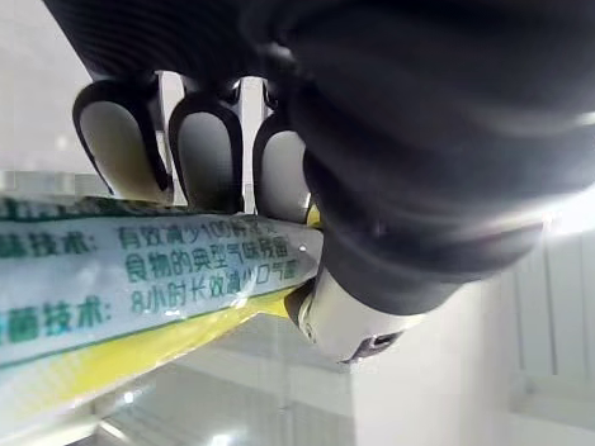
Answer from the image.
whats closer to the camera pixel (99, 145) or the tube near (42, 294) the tube near (42, 294)
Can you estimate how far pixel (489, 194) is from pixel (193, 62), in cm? 6.3 cm
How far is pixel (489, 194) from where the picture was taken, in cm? 7.0 cm
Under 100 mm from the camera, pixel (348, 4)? yes
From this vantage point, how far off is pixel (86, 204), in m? 0.060 m
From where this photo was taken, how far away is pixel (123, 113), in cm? 8.4 cm
